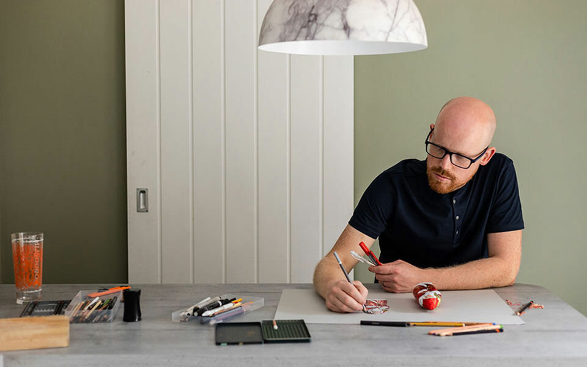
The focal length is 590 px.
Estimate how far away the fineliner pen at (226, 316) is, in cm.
155.9
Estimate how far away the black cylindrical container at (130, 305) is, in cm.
153.5
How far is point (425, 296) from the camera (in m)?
1.598
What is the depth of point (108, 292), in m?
1.709
